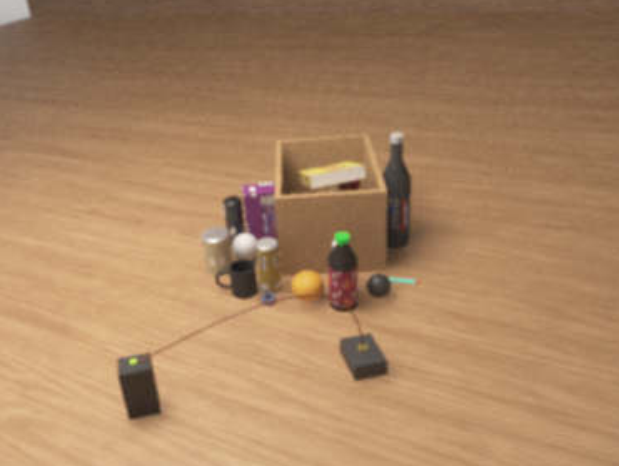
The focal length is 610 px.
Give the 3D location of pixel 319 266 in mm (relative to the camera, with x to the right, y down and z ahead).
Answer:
(22, 84, 1554)

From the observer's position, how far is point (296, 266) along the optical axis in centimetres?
155.2

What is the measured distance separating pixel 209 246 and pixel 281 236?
0.603ft

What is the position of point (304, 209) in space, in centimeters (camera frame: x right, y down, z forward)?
(-1.4, -5.6, 147.4)

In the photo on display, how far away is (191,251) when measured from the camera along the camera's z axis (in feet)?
5.548

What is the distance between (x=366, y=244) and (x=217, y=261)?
372 millimetres

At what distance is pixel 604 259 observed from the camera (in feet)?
5.176

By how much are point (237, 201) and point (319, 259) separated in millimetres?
285

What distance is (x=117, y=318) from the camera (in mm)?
1430

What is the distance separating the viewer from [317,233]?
1.507 meters

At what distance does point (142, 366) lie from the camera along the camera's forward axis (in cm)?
110.7

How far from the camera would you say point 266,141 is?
2404 mm

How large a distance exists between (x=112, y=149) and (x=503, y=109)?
1.567 meters

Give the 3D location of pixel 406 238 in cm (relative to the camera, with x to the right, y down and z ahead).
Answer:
(24.8, 1.3, 165.6)

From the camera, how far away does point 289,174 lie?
5.994ft

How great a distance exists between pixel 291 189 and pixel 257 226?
24.2cm

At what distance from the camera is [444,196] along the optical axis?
191.2 centimetres
